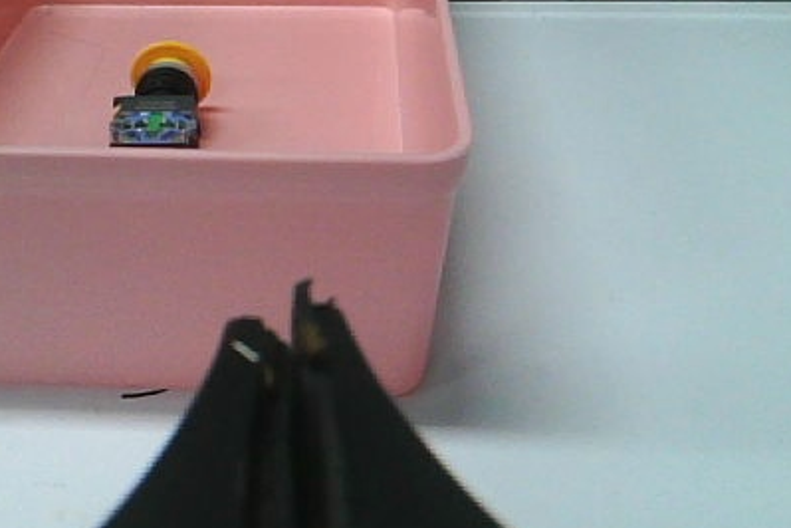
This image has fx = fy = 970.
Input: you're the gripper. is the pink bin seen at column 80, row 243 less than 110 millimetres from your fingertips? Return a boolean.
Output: false
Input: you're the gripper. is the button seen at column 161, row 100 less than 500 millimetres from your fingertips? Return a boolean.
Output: true
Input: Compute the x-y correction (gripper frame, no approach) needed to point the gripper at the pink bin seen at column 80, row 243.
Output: left: 60 millimetres, down: 64 millimetres
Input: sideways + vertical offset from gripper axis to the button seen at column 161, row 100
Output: left: 52 millimetres, down: 70 millimetres
